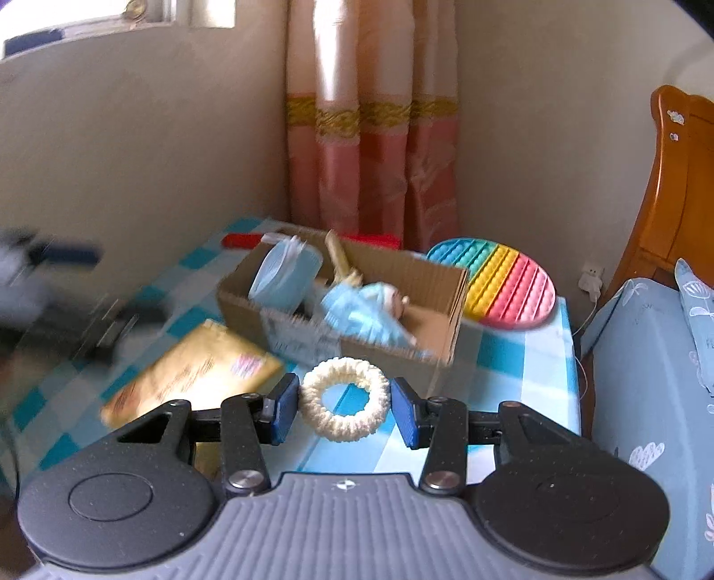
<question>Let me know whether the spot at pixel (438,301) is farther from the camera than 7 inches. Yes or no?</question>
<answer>yes</answer>
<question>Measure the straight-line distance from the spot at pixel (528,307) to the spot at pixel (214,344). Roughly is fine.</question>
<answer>14 inches</answer>
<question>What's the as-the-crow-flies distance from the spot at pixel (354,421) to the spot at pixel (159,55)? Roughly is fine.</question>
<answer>19 inches</answer>
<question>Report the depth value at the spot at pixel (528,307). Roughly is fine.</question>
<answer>15 inches</answer>
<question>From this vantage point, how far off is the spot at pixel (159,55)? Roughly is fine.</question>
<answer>11 inches</answer>
